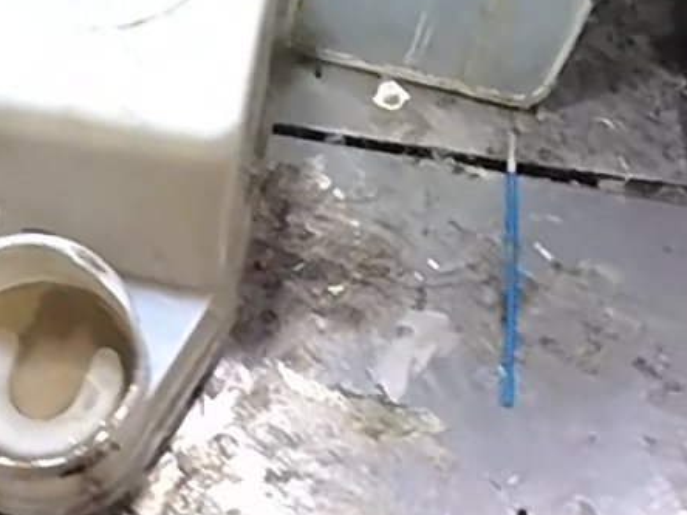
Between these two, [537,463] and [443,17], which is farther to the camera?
[443,17]

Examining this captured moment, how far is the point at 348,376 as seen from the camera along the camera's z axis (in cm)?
42.4

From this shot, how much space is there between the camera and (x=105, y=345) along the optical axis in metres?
0.37

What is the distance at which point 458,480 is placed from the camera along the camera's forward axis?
0.41m

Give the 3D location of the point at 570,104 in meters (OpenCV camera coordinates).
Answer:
(0.119, -0.085, 0.529)

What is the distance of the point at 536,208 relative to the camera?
1.607 ft

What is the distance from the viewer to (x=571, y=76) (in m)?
0.54

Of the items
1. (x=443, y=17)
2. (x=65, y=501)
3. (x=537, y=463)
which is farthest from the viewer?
(x=443, y=17)

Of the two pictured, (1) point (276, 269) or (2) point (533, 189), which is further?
(2) point (533, 189)

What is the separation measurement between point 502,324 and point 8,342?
0.763 feet

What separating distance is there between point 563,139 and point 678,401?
0.15 m

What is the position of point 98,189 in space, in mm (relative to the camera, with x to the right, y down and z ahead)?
(-94, -26, 330)

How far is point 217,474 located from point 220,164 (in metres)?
0.15

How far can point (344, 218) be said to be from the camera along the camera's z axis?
466 mm

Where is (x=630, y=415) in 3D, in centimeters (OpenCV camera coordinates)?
(12.2, 7.0, 44.0)

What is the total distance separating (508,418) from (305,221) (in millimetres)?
131

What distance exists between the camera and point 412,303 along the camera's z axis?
1.473ft

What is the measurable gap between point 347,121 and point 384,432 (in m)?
0.18

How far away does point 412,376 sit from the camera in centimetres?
43.0

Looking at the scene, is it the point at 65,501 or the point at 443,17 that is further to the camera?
the point at 443,17

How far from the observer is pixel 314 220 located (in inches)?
18.20

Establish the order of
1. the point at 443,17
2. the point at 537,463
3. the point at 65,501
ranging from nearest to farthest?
the point at 65,501, the point at 537,463, the point at 443,17

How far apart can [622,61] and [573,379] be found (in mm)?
207
